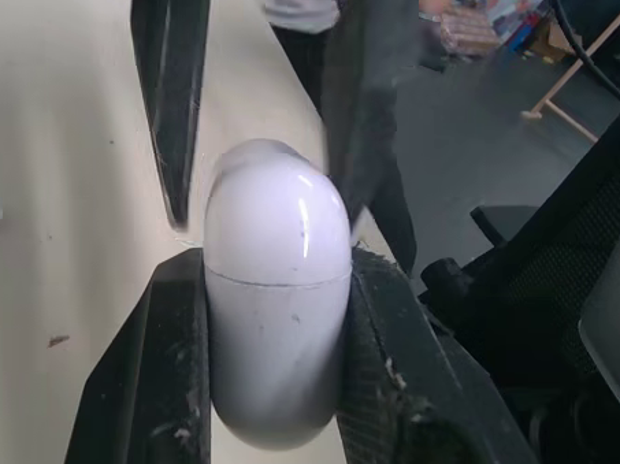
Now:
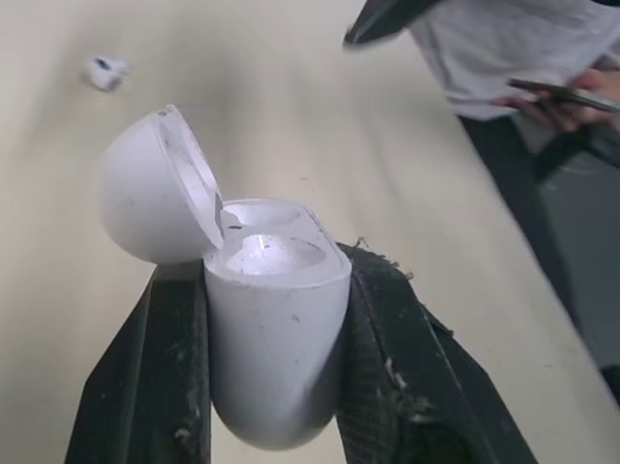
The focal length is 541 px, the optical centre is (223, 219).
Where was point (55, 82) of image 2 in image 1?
out of view
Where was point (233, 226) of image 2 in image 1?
moved
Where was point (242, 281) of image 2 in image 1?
moved
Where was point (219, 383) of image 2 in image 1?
on the gripper
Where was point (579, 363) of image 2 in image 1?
hidden
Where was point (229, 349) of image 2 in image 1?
on the gripper
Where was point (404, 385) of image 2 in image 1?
on the gripper
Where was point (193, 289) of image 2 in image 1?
on the gripper
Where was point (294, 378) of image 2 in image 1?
moved
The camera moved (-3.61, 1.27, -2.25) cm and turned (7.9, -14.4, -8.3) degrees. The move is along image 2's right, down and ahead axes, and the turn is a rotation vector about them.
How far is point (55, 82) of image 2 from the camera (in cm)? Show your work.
Match in image 1: out of view, so can't triangulate
Estimated depth: about 28.4 cm
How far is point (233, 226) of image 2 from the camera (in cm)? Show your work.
Match in image 1: it moved, so can't triangulate
Estimated depth: about 8.4 cm
